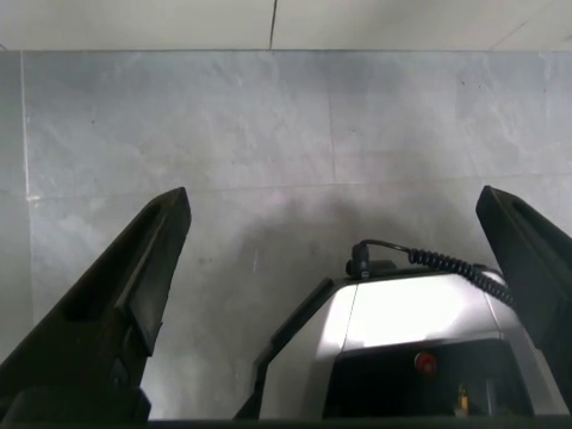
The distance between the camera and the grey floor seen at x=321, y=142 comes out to 76.6 cm.
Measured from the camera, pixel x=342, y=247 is 76.3 cm away.
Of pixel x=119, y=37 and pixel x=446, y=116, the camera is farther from pixel x=446, y=116.
